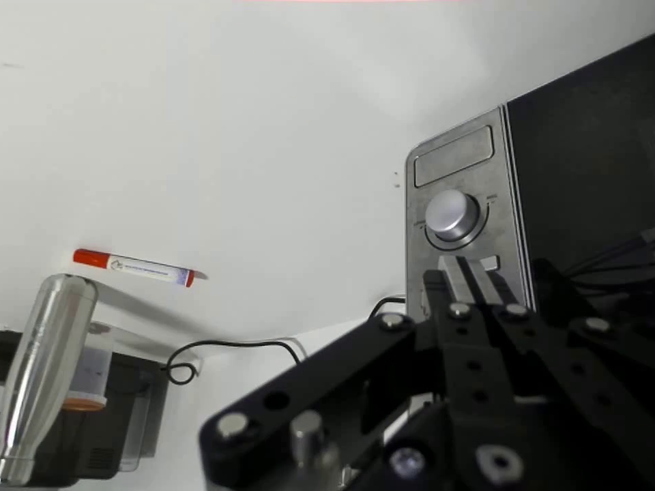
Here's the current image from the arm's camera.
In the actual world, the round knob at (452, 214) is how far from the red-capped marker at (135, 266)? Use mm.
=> 449 millimetres
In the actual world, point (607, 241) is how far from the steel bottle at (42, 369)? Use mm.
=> 657 millimetres
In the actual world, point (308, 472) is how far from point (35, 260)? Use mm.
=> 643 millimetres
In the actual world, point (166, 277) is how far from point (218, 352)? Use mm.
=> 408 millimetres
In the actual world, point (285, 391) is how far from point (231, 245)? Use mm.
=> 457 millimetres
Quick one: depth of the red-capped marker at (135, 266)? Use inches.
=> 23.5 inches
